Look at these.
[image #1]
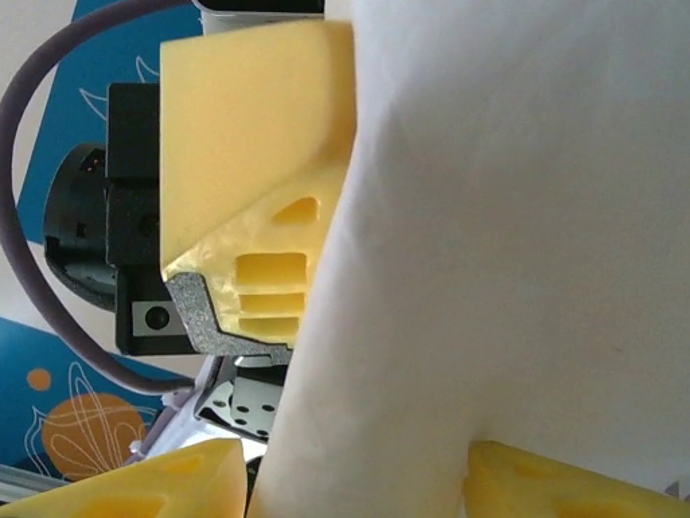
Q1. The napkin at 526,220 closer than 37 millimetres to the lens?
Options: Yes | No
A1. No

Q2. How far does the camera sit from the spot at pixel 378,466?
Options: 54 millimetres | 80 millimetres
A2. 80 millimetres

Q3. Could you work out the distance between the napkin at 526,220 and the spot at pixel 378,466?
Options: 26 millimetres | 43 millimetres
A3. 43 millimetres

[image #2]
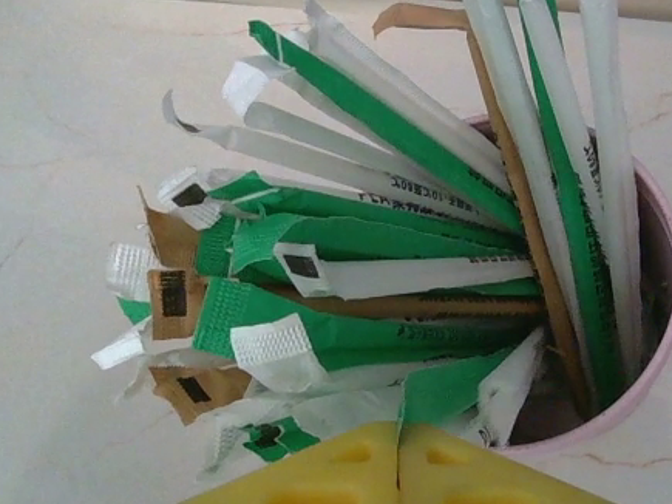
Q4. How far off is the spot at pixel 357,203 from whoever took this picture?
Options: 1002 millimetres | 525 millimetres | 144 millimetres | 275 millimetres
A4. 144 millimetres

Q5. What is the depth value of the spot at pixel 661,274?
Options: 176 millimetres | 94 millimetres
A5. 176 millimetres

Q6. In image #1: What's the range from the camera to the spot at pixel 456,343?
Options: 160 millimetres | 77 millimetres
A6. 77 millimetres

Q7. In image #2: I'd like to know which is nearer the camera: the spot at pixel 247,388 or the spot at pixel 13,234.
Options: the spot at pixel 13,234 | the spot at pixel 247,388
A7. the spot at pixel 247,388

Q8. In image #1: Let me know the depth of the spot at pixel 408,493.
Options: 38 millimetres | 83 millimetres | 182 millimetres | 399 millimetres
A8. 83 millimetres

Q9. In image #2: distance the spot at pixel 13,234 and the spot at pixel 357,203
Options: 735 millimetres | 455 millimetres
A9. 455 millimetres

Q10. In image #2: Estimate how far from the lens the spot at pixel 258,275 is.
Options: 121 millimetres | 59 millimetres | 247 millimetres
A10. 121 millimetres

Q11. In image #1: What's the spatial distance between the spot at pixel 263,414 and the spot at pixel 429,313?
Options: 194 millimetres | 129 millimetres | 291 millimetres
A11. 194 millimetres

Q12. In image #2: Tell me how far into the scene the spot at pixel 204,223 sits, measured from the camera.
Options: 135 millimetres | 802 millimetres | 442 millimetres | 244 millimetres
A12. 135 millimetres

